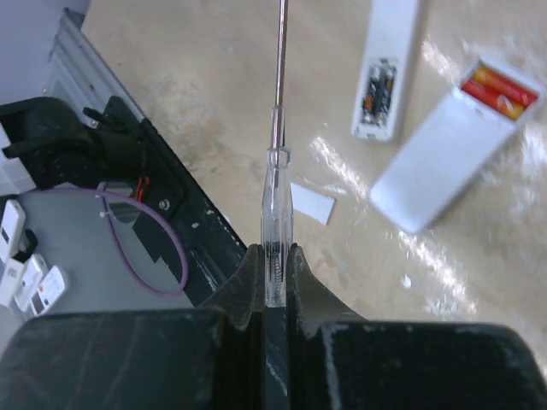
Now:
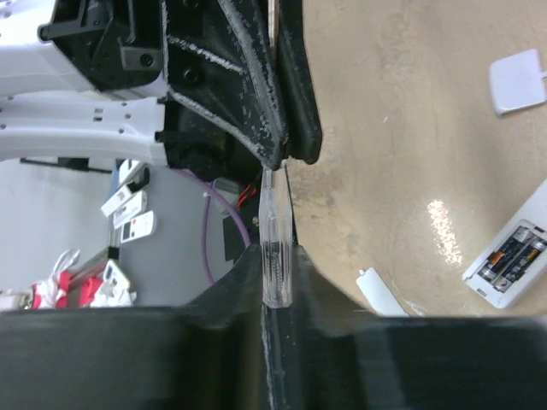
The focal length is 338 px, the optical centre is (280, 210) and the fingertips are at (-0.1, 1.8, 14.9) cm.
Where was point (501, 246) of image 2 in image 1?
[366, 90]
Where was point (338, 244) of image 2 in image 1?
[246, 179]
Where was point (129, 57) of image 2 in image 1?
out of view
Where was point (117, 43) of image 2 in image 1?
out of view
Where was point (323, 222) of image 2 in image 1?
[223, 169]
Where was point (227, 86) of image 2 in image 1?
out of view
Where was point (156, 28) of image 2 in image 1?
out of view
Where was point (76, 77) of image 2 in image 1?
out of view
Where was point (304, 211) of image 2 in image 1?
[203, 170]
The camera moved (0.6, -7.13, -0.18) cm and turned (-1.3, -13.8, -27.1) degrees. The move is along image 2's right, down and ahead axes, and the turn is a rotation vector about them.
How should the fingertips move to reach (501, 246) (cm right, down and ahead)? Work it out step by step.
Same point in image 1: (366, 90)
Lens distortion: small
Corrected for the turn = (366, 90) rotated by (1.3, 13.8, 27.1) degrees = (514, 146)
Disparity in y = 146 − 246 = -100 px
Pixels from centre = 146 − 210 = -64 px
Depth = (focal length × move down − pixels from centre × move ahead) ÷ disparity = (338 × (-7.13) − (-64) × (-0.18)) ÷ (-100) = (-2409.94 − 11.52) ÷ (-100) = -2421.46 ÷ (-100) = 24.2 cm
Right of the camera ≈ 16.1 cm
Down from the camera ≈ 2.6 cm
Offset = (right, down, depth) − fingertips = (16.1, 2.6, 24.2) − (-0.1, 1.8, 14.9) = (16.2, 0.8, 9.3) cm
If I closed now, would that point be between the fingertips? no
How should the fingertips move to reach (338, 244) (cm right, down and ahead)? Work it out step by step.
Same point in image 1: (246, 179)
Lens distortion: small
Corrected for the turn = (246, 179) rotated by (1.3, 13.8, 27.1) degrees = (345, 178)
Disparity in y = 178 − 244 = -66 px
Pixels from centre = 178 − 210 = -32 px
Depth = (focal length × move down − pixels from centre × move ahead) ÷ disparity = (338 × (-7.13) − (-32) × (-0.18)) ÷ (-66) = (-2409.94 − 5.76) ÷ (-66) = -2415.7 ÷ (-66) = 36.6 cm
Right of the camera = (x − centre x) × depth ÷ focal length = (338 − 280) × 36.6 ÷ 338 = 6.3 cm
Down from the camera = (y − centre y) × depth ÷ focal length = (244 − 210) × 36.6 ÷ 338 = 3.7 cm
Offset = (right, down, depth) − fingertips = (6.3, 3.7, 36.6) − (-0.1, 1.8, 14.9) = (6.4, 1.9, 21.7) cm
If I closed now, would that point be between the fingertips? no
